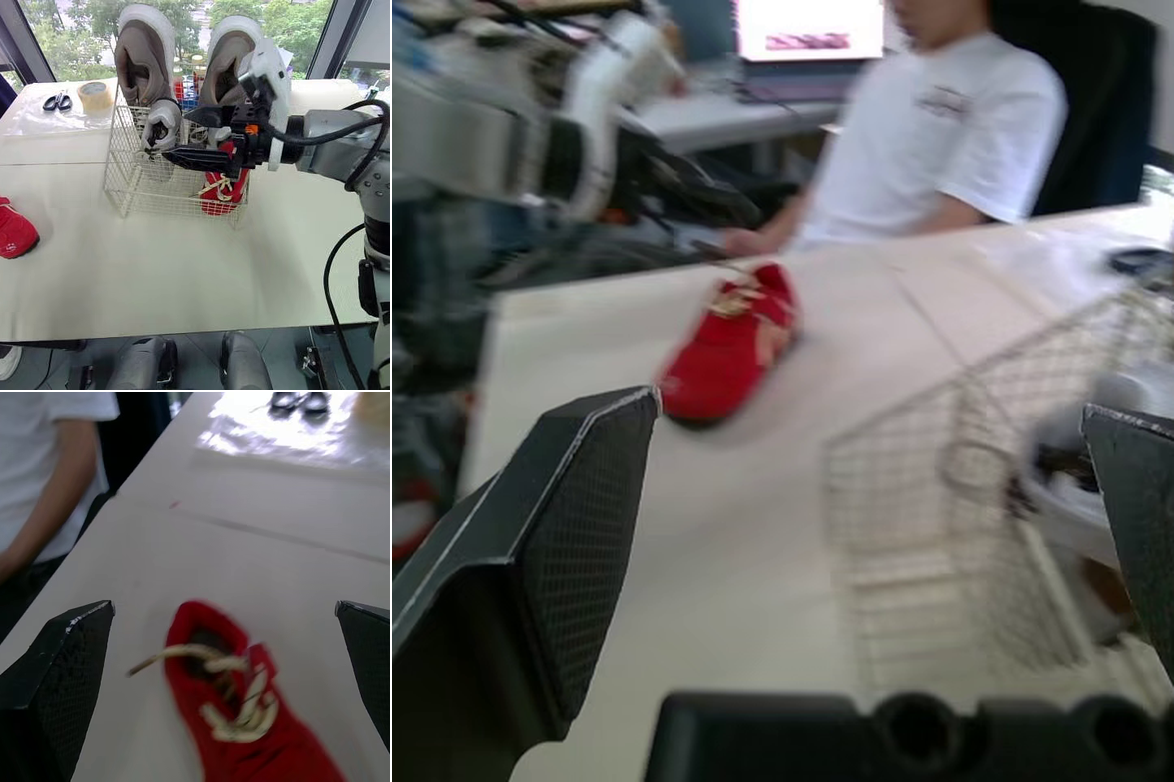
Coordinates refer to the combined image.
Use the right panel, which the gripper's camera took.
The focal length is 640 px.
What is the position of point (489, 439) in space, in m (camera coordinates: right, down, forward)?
(-0.212, 0.034, 0.477)

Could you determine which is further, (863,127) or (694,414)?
(863,127)

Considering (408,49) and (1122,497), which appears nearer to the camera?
(1122,497)

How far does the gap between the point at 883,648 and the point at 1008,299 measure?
41.4 cm

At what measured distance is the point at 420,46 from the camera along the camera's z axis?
0.334 meters

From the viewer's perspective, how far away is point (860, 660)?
309 mm

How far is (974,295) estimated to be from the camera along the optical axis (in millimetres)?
628

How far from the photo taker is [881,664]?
30.6 centimetres

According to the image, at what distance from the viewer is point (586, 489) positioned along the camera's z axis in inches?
2.95

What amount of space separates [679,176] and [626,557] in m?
0.386

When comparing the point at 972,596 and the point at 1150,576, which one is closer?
the point at 1150,576

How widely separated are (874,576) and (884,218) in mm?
796

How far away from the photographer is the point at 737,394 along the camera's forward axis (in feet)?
1.566

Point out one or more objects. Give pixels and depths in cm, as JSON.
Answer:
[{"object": "white shirt", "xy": [938, 133], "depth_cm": 96.4}]

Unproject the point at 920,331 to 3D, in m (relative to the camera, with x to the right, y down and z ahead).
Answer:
(0.114, -0.051, 0.531)

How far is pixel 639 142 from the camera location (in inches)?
16.24

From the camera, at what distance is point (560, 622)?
0.069 m

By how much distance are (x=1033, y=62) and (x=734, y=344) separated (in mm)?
710
